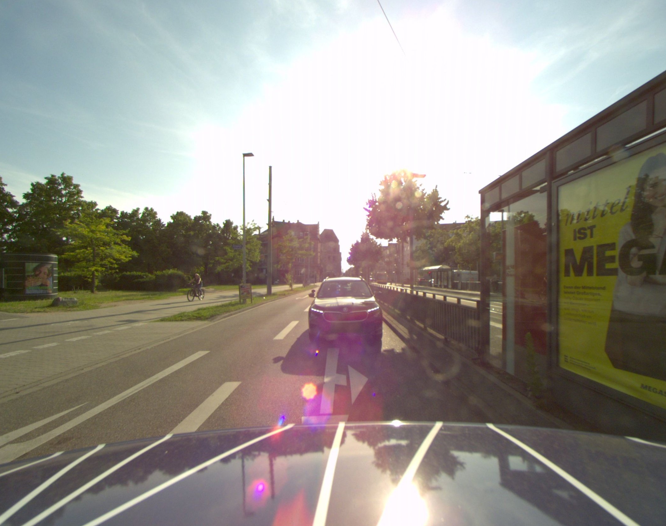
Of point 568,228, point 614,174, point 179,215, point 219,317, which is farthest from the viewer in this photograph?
point 179,215

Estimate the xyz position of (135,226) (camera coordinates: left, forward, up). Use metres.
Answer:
(29.05, 43.92, 5.24)

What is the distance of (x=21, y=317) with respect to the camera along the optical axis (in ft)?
36.8

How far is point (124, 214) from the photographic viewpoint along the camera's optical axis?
4093 centimetres

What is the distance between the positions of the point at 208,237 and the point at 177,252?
649 centimetres

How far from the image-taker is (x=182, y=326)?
32.7 feet

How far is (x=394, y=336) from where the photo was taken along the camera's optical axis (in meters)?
7.52

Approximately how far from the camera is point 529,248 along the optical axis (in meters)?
3.27

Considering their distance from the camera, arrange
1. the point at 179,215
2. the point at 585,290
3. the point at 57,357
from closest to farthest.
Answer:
the point at 585,290 → the point at 57,357 → the point at 179,215

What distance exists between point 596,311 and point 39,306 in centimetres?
2050

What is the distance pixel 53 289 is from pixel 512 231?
23.0 m

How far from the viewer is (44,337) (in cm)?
782

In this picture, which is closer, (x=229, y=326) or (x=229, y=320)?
(x=229, y=326)

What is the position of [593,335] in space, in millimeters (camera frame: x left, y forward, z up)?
(-2078, 2195, -580)

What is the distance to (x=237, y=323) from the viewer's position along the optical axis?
10903 millimetres

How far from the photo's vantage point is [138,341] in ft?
25.8

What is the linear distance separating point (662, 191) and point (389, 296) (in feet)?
34.5

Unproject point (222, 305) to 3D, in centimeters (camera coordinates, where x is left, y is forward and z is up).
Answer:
(625, 1646, -245)

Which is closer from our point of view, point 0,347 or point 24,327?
point 0,347

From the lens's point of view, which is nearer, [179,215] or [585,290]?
[585,290]

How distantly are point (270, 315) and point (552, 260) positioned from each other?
37.7 ft

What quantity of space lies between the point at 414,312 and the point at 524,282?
487 centimetres

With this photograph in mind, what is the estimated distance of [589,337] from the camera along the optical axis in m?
2.23
